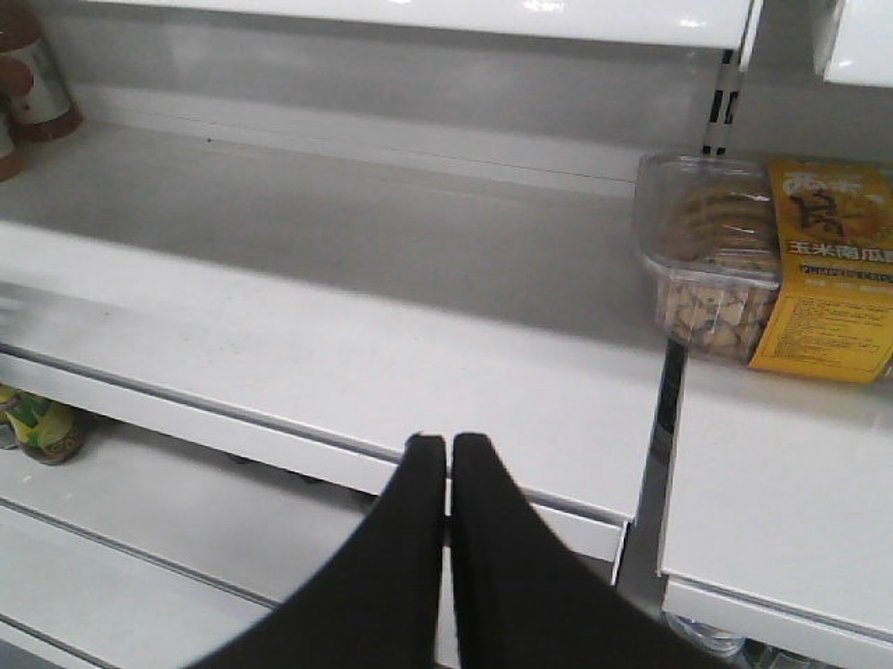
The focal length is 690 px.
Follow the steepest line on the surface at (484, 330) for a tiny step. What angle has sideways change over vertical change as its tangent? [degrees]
90°.
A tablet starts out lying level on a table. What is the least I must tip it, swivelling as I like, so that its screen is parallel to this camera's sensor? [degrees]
49°.
